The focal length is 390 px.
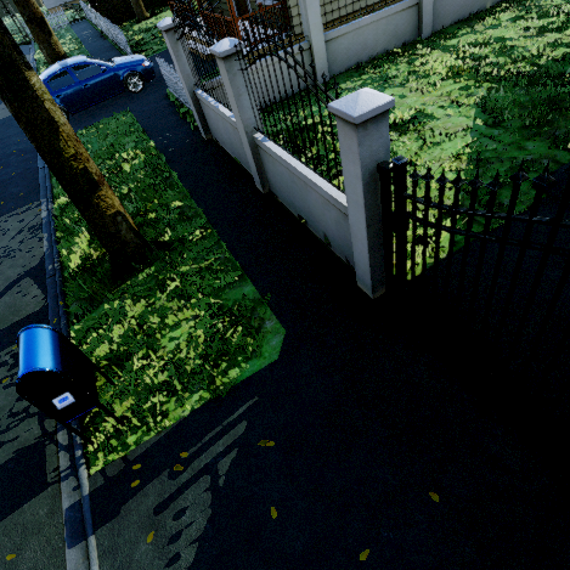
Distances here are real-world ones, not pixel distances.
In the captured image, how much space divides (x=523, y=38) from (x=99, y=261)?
1094cm

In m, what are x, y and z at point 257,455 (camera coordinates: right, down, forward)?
(-0.29, 1.77, 4.03)

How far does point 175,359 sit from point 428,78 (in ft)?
27.6

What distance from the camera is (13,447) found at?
16.0 ft

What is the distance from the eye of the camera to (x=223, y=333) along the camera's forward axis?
5.25m

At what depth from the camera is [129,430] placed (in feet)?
15.3

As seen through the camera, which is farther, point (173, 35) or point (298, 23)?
point (298, 23)

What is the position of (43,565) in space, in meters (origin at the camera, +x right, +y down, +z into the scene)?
(-2.39, 2.78, 3.87)

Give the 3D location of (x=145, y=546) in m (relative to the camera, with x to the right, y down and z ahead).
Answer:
(-1.34, 2.52, 3.74)

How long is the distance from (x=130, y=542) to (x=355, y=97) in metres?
4.68

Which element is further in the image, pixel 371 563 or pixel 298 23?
pixel 298 23

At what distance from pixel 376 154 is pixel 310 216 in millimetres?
2396

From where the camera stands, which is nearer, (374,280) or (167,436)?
(167,436)

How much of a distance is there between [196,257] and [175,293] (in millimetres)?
804

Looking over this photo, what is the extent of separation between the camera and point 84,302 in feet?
21.5

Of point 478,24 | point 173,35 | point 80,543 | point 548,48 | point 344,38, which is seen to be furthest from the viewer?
point 478,24

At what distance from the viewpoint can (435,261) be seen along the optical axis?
12.2 ft

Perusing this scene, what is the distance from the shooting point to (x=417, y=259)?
5258mm

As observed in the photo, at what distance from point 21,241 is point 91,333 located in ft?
13.6

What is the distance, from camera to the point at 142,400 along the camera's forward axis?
480cm

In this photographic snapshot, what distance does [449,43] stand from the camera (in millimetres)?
10215

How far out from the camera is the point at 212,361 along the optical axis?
5.00m

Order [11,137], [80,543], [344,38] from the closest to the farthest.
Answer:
[80,543] < [344,38] < [11,137]
